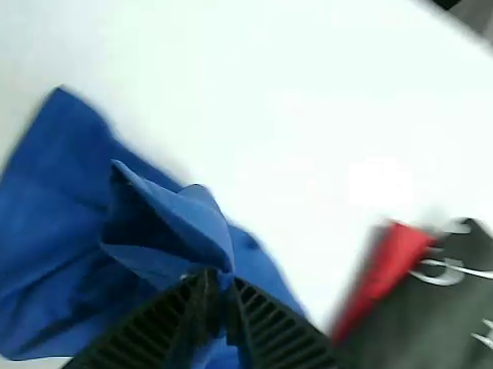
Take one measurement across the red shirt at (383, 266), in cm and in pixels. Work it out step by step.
Actual size ≈ 8.7 cm
Opposite edges: (332, 328), (416, 227)
Size in the image = √((416 - 332)² + (328 - 227)²) = 131 px
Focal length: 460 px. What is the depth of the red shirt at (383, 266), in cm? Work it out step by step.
Depth = focal length · actual size / size in the image = 460 · 8.7 / 131 = 30.5 cm
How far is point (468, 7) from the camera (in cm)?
151.5
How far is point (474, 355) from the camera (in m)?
0.275
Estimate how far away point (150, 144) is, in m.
0.295
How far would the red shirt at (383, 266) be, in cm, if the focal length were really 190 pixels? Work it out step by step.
Depth = focal length · actual size / size in the image = 190 · 8.7 / 131 = 12.6 cm
